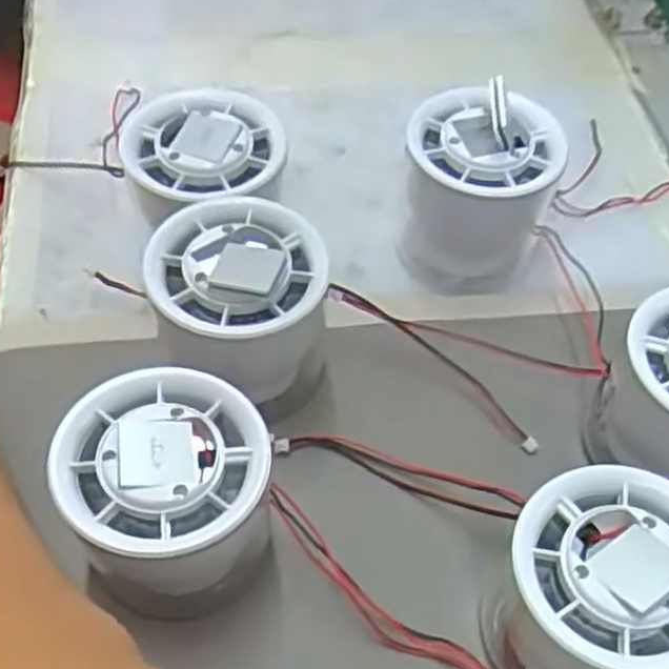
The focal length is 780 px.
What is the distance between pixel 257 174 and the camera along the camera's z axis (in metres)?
0.282

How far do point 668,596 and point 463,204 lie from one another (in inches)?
6.10

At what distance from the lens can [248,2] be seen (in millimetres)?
445

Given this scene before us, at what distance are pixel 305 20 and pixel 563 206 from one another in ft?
0.619

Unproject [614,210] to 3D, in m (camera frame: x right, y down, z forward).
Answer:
(0.122, -0.050, 0.354)

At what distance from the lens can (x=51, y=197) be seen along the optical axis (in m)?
0.353

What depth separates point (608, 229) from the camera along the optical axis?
1.141 feet

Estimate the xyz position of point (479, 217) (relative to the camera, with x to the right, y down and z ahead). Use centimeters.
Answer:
(5.2, -3.9, 29.1)

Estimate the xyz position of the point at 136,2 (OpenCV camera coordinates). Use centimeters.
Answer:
(-10.1, -16.4, 44.1)

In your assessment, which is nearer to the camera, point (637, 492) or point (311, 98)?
point (637, 492)

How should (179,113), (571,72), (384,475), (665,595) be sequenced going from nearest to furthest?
(665,595), (384,475), (179,113), (571,72)

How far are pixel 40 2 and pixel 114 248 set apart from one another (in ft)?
0.599

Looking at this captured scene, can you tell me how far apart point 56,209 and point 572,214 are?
21.8 cm

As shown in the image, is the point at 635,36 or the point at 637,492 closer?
the point at 637,492

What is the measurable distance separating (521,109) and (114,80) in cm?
19.8

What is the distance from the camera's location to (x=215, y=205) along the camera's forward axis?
26.9 cm

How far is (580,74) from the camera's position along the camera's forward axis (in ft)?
1.375

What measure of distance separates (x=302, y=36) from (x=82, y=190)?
149 mm

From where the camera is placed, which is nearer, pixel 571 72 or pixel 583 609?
pixel 583 609

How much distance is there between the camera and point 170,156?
285 mm

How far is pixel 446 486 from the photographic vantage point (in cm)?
25.6

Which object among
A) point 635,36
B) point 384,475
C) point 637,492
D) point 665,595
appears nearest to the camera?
point 665,595

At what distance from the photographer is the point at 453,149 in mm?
295
